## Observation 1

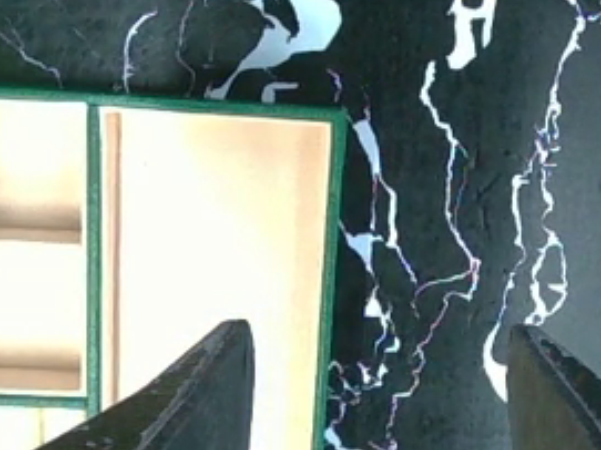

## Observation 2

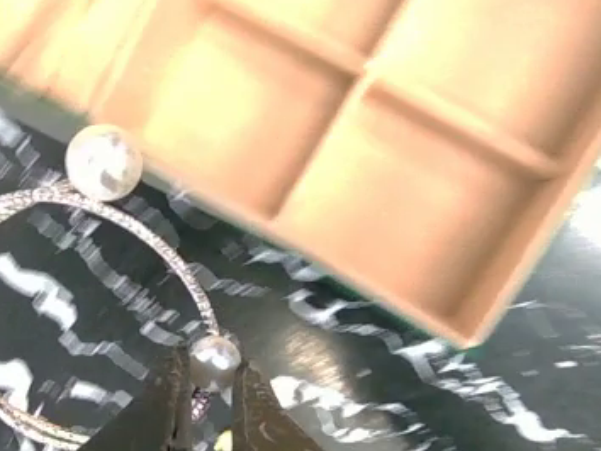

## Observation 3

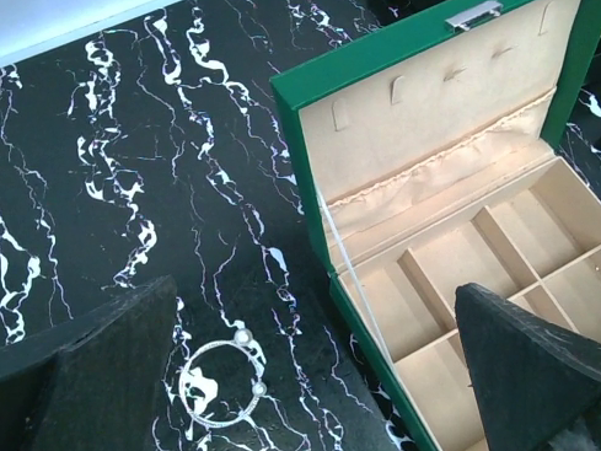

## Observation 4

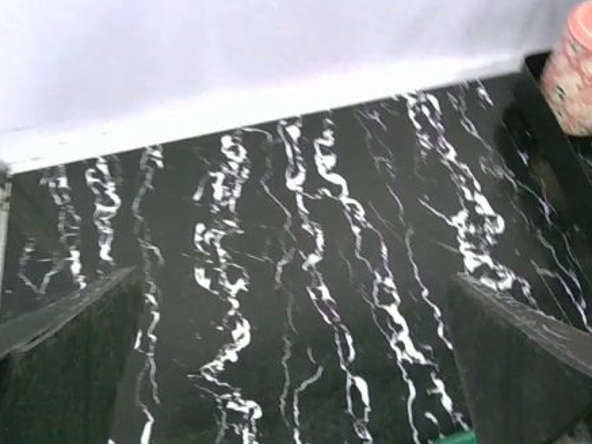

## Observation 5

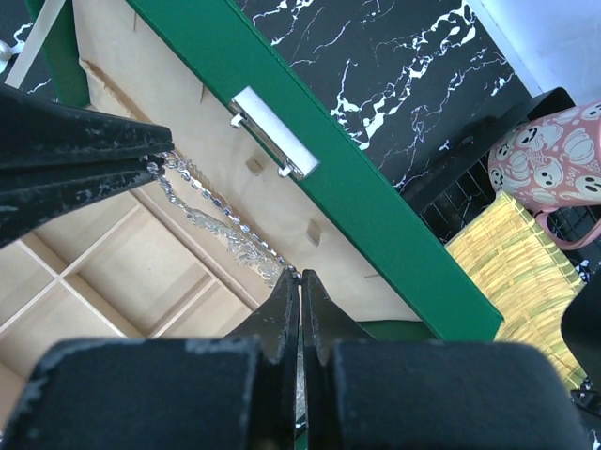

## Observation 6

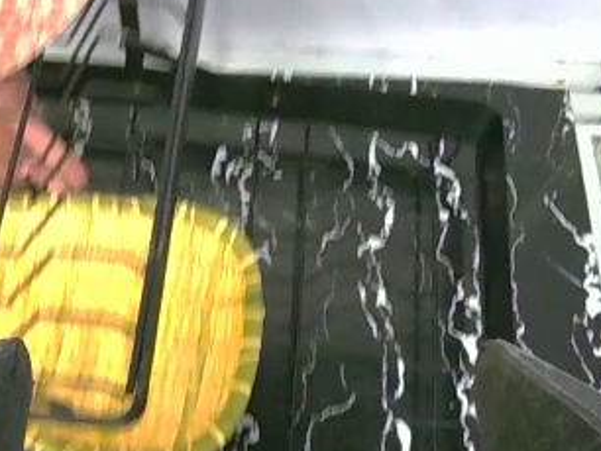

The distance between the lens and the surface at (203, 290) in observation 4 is 543 mm.
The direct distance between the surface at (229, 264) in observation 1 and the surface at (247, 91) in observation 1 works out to 52 mm.
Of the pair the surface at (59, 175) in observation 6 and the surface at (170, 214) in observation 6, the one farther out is the surface at (59, 175) in observation 6.
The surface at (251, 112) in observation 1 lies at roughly 239 mm from the camera.
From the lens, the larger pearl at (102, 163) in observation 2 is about 131 mm away.
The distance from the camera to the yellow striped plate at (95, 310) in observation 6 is 480 mm.
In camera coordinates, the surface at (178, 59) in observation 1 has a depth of 259 mm.
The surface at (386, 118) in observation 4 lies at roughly 643 mm from the camera.
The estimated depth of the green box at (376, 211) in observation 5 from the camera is 127 mm.
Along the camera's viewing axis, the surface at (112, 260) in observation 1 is 263 mm out.
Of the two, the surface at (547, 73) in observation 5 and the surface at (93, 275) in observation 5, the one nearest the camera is the surface at (93, 275) in observation 5.
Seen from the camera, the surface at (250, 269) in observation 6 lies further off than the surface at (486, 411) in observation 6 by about 334 mm.
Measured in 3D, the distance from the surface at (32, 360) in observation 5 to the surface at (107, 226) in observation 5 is 118 mm.
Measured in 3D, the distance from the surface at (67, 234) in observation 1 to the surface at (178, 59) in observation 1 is 60 mm.
